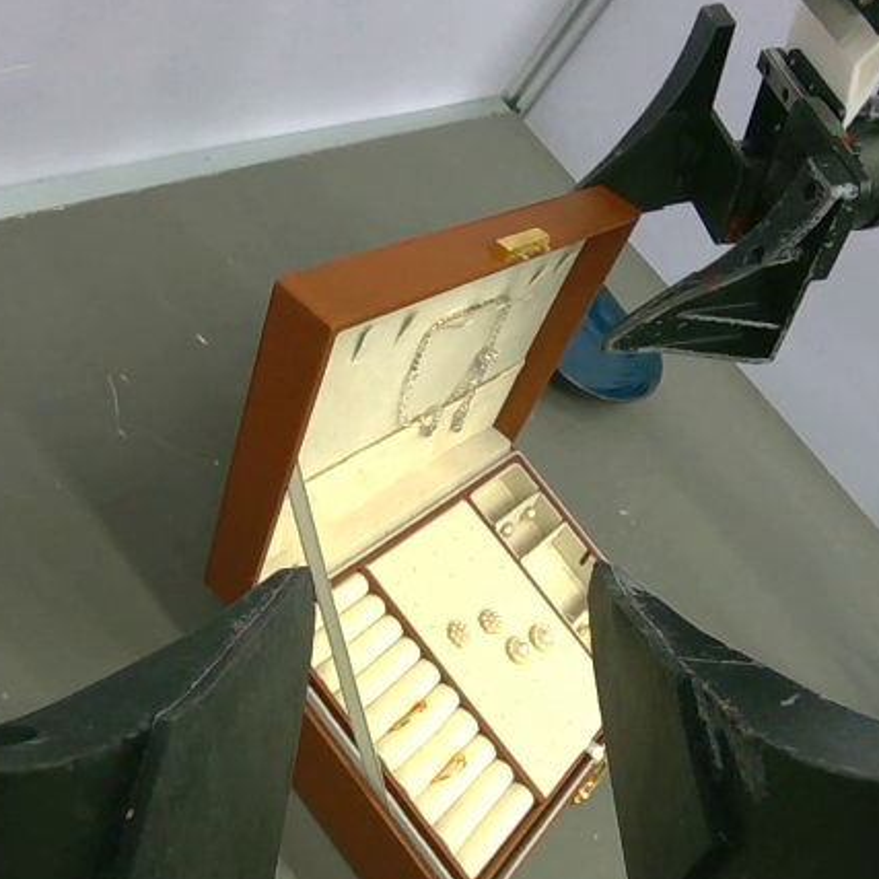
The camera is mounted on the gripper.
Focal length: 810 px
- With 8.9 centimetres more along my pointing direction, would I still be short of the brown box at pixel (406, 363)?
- Yes.
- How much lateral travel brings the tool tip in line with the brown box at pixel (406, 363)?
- Around 1.9 centimetres left.
